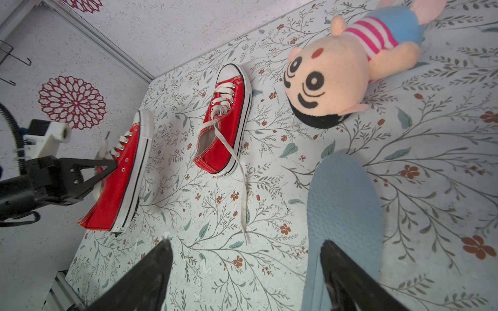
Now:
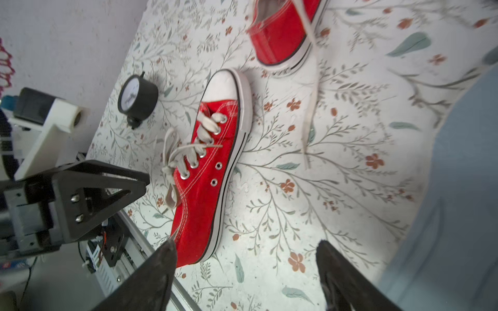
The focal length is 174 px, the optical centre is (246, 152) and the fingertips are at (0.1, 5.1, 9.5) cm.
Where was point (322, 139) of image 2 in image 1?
[254, 219]
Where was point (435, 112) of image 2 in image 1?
[308, 190]
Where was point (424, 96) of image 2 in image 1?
[301, 180]
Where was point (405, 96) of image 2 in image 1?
[292, 181]
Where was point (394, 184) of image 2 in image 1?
[298, 244]
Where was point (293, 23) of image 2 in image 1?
[221, 149]
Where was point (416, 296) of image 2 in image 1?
out of view
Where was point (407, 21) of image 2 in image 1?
[284, 136]
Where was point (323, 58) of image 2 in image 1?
[247, 161]
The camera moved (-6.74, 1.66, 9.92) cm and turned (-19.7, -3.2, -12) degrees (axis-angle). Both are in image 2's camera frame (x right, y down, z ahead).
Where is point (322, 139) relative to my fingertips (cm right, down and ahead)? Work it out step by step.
Same point in image 1: (254, 219)
Lens distortion: small
Corrected for the turn = (254, 219) rotated by (19.7, 3.2, 12) degrees = (256, 158)
Shift in x = 256 - 322 = -66 px
Pixels from centre = 256 - 246 = 10 px
Depth = (focal length · move right - pixels from centre · move ahead) / shift = (174 · (-6.74) - 10 · 9.92) / (-66) = (-1172.76 - 99.2) / (-66) = -1271.96 / (-66) = 19.3 cm
Right of the camera ≈ 8.3 cm
Down from the camera ≈ -1.3 cm
Offset = (right, down, depth) - fingertips = (8.3, -1.3, 19.3) - (0.1, 5.1, 9.5) = (8.2, -6.4, 9.8) cm
If I closed now, would that point be between the fingertips? no
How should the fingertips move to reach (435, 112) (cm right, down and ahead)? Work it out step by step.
Same point in image 1: (308, 190)
Lens distortion: small
Corrected for the turn = (308, 190) rotated by (19.7, 3.2, 12) degrees = (314, 143)
Shift in x = 314 - 435 = -121 px
Pixels from centre = 314 - 246 = 68 px
Depth = (focal length · move right - pixels from centre · move ahead) / shift = (174 · (-6.74) - 68 · 9.92) / (-121) = (-1172.76 - 674.56) / (-121) = -1847.32 / (-121) = 15.3 cm
Right of the camera ≈ 16.7 cm
Down from the camera ≈ -3.2 cm
Offset = (right, down, depth) - fingertips = (16.7, -3.2, 15.3) - (0.1, 5.1, 9.5) = (16.6, -8.3, 5.8) cm
If I closed now, would that point be between the fingertips? no
